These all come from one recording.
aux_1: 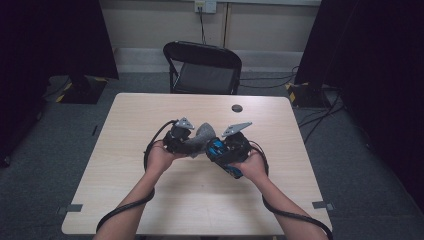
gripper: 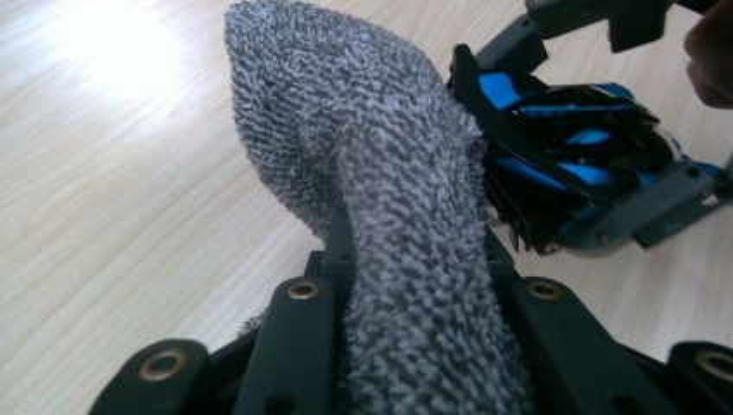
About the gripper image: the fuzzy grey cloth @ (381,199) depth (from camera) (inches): 3.0
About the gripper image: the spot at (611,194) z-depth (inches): 4.2
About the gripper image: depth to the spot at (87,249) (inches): 7.5
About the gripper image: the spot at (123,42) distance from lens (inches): 10.3
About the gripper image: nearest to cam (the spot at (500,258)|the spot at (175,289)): spot at (500,258)
